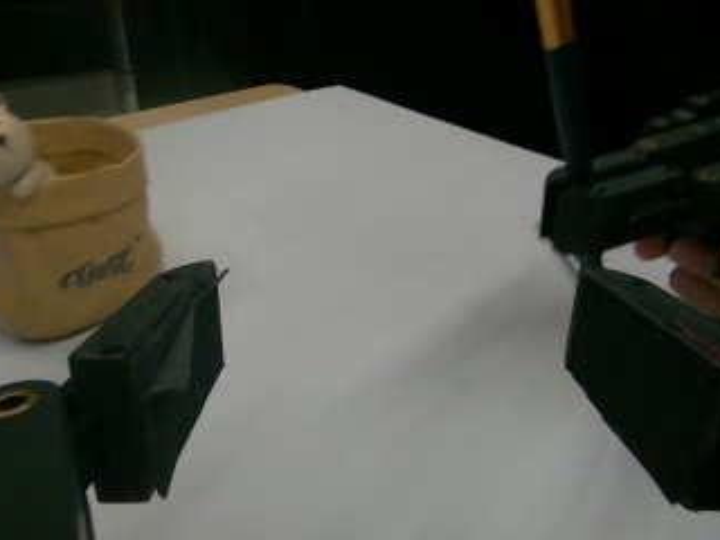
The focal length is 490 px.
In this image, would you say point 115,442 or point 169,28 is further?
point 169,28

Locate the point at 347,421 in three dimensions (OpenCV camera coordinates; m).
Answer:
(-0.005, 0.064, 0.203)

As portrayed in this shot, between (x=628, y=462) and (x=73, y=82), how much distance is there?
1.762 meters

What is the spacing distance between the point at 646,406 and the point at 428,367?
0.159 meters

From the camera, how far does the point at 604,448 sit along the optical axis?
0.207 meters

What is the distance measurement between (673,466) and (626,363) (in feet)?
0.056

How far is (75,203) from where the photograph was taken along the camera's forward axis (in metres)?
0.191

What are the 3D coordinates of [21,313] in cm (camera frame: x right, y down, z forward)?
(-14.5, 1.9, 20.2)

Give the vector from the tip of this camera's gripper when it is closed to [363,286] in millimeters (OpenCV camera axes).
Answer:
(-5, 4, 168)

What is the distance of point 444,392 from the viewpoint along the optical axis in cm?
22.2

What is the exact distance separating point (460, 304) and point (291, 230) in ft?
0.392

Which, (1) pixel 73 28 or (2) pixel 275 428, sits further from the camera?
(1) pixel 73 28

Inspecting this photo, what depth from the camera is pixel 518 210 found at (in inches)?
15.00

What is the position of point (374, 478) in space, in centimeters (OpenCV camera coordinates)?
(0.5, 7.9, 18.4)

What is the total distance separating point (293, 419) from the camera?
0.200 metres

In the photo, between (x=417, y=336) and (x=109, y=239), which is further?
(x=417, y=336)

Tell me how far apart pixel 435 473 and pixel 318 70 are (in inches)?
55.18

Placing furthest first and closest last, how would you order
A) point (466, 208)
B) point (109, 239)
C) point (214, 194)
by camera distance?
point (466, 208), point (214, 194), point (109, 239)

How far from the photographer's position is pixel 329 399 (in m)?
0.211

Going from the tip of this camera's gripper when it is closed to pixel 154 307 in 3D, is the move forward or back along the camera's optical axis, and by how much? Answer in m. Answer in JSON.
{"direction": "back", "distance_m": 0.035}

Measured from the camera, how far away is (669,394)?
0.073 meters

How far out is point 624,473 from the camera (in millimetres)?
198

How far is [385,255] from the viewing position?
0.309 m

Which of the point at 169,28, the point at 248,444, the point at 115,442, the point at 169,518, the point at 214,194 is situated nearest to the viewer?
the point at 115,442

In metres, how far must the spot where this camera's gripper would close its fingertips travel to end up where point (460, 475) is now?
0.111

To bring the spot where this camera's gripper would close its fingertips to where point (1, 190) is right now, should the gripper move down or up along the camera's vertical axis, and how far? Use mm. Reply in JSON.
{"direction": "up", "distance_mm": 36}

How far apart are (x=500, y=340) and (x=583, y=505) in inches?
3.50
